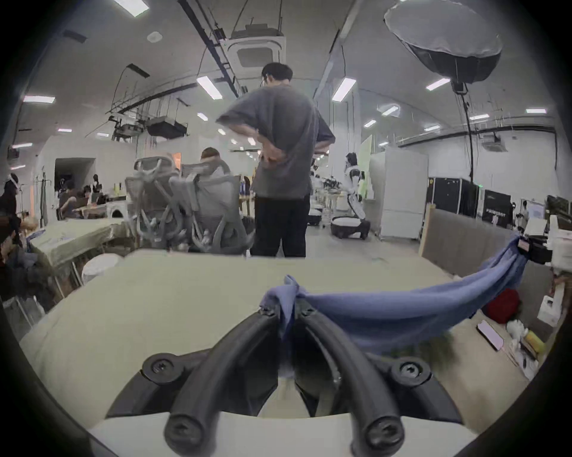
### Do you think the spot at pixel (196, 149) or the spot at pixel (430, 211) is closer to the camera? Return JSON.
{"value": "spot at pixel (430, 211)"}

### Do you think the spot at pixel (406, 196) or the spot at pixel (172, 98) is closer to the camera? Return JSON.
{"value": "spot at pixel (406, 196)"}

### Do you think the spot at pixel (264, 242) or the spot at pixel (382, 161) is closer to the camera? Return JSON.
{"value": "spot at pixel (264, 242)"}

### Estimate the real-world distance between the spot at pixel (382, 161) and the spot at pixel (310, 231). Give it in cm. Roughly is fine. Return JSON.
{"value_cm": 198}

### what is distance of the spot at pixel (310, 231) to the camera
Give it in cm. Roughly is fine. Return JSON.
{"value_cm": 326}

